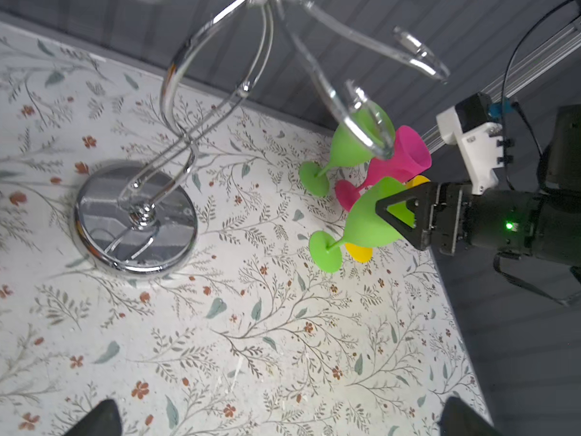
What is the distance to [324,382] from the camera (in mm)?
462

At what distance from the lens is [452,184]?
327 mm

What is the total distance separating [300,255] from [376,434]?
0.274m

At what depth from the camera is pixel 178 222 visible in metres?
0.415

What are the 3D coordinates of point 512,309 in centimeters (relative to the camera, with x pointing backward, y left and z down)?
(-70.2, -47.3, 18.4)

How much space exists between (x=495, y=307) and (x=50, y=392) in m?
0.811

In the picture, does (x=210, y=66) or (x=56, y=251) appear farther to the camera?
(x=210, y=66)

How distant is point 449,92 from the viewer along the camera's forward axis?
0.767 metres

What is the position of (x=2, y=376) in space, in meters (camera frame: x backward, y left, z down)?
(-0.274, 0.257, 0.132)

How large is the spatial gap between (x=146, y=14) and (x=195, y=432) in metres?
0.537

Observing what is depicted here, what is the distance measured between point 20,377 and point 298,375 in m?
0.312

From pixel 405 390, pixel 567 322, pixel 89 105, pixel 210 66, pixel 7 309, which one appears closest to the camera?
pixel 7 309

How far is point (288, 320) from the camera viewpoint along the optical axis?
1.549ft

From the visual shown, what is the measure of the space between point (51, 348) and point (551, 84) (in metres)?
0.948

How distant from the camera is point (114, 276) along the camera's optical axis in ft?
1.192

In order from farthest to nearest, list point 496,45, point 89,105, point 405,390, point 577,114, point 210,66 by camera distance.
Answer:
1. point 496,45
2. point 210,66
3. point 405,390
4. point 89,105
5. point 577,114

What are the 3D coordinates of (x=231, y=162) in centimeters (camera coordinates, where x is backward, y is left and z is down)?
(-54.1, 10.0, -8.6)

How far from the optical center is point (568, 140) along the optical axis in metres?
0.266

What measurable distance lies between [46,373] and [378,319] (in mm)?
486

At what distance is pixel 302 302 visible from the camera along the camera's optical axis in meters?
0.501

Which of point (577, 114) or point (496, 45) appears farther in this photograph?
point (496, 45)

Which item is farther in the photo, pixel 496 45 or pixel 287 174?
pixel 496 45

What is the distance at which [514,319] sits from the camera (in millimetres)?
697
